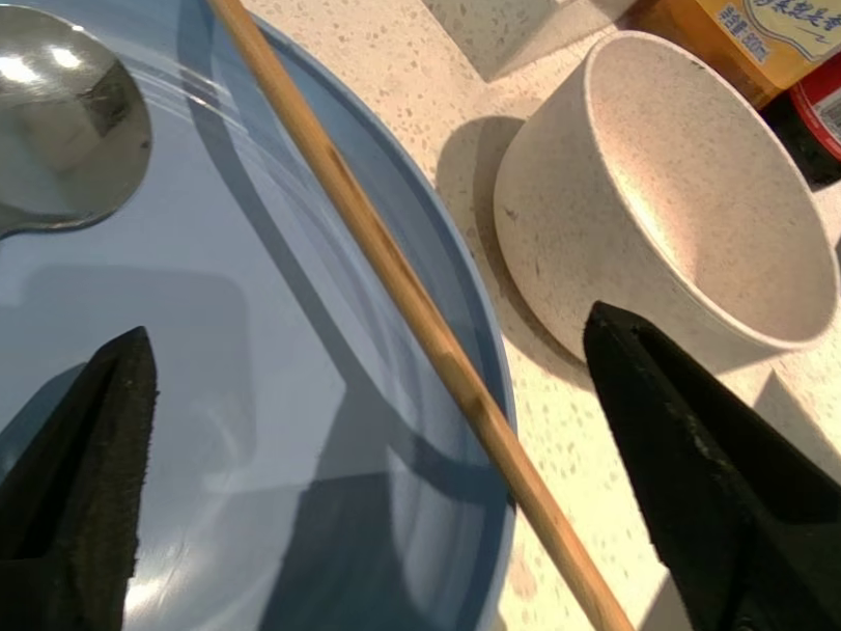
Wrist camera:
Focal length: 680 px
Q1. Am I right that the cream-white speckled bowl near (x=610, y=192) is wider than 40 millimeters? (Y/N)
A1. Y.

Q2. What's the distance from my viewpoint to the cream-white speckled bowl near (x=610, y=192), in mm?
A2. Close to 173 millimeters.

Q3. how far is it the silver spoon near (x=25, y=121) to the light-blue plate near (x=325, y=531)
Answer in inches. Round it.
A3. About 4 inches.

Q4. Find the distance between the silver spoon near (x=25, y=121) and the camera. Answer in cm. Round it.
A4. I'd say 15 centimeters.

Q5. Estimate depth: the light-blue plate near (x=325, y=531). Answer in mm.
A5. 155 millimeters or so.

